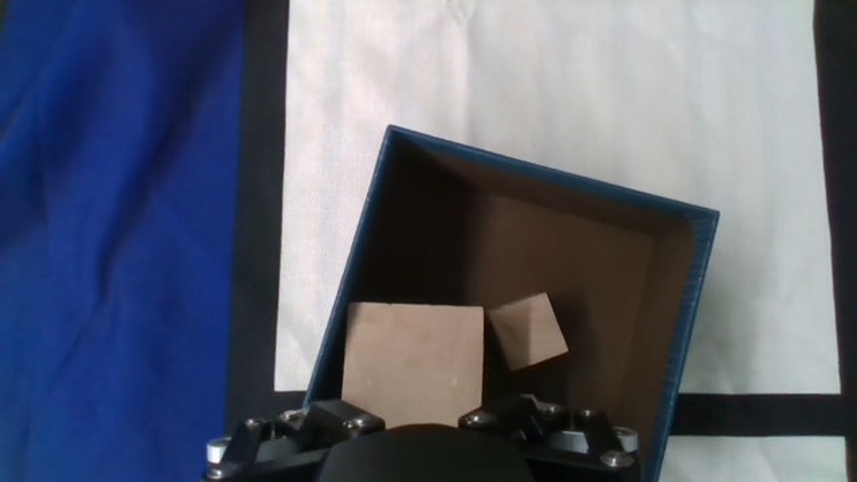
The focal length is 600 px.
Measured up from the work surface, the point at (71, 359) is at 0.0 cm.
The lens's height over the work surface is 32.7 cm.
